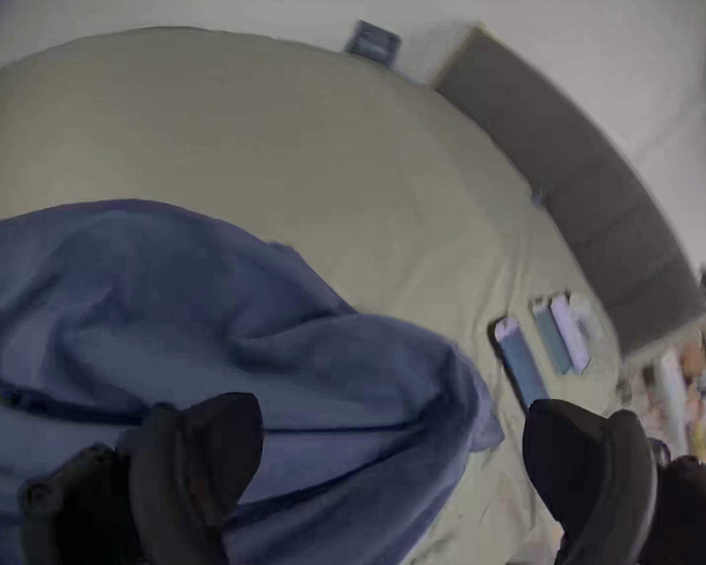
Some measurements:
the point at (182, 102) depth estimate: 27.4 cm
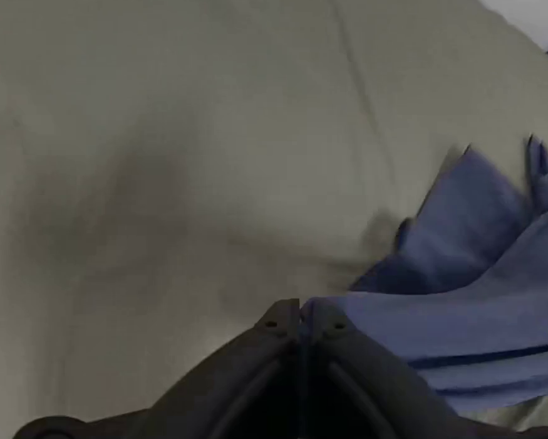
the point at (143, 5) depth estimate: 24.1 cm
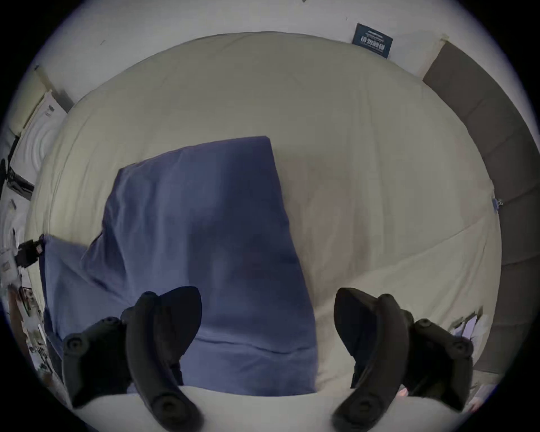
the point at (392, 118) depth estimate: 15.3 cm
